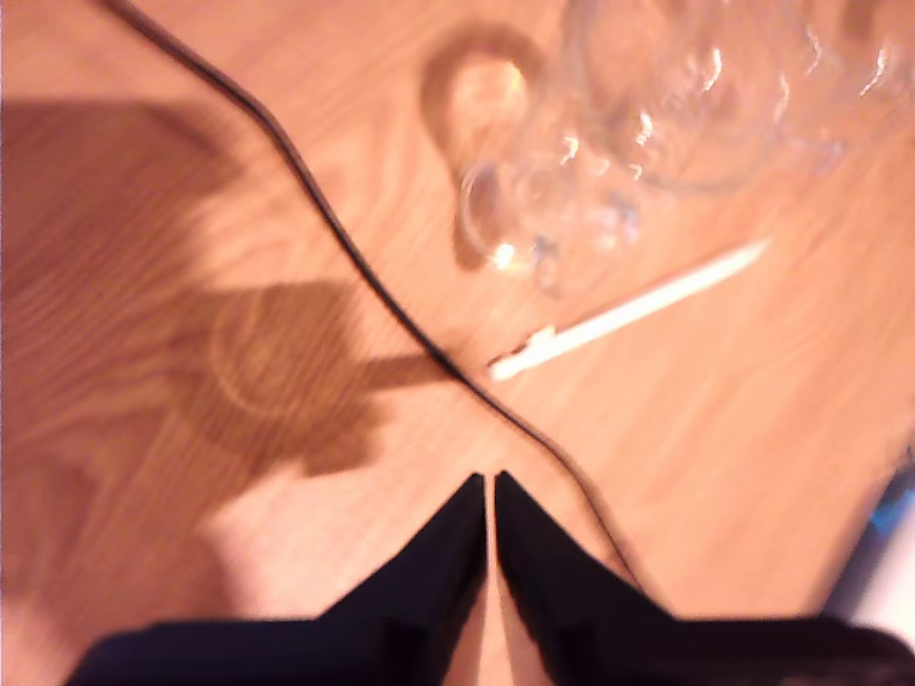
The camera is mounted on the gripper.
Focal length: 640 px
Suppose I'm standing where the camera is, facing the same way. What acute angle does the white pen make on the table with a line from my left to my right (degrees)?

23

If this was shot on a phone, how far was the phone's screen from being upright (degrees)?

74

